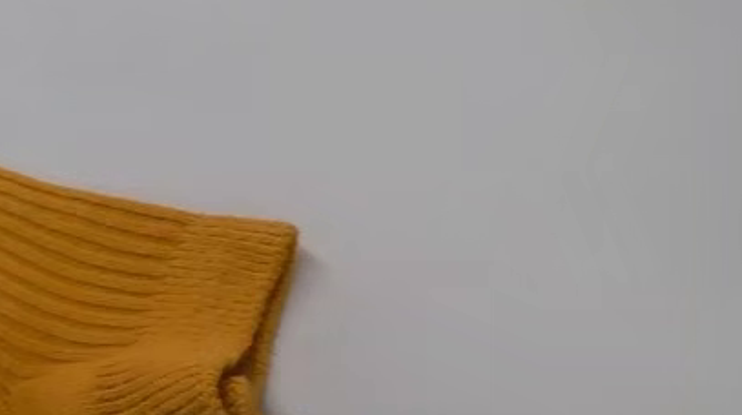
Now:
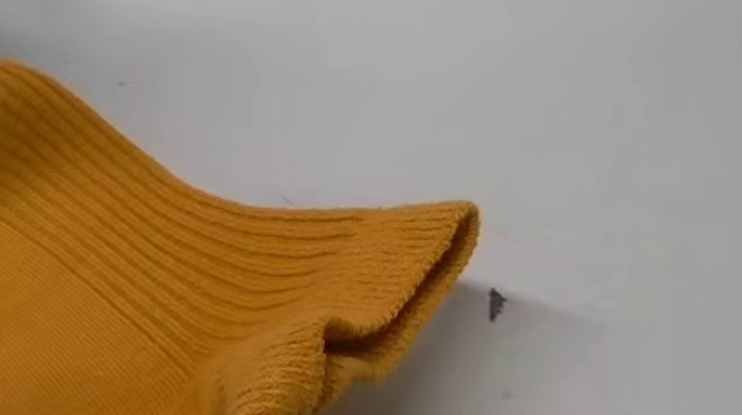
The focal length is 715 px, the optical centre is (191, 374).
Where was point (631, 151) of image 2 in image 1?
out of view
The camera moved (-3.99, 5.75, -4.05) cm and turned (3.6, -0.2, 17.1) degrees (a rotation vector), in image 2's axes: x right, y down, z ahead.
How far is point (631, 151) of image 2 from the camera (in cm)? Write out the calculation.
Match in image 1: out of view, so can't triangulate
Depth ≈ 13.2 cm
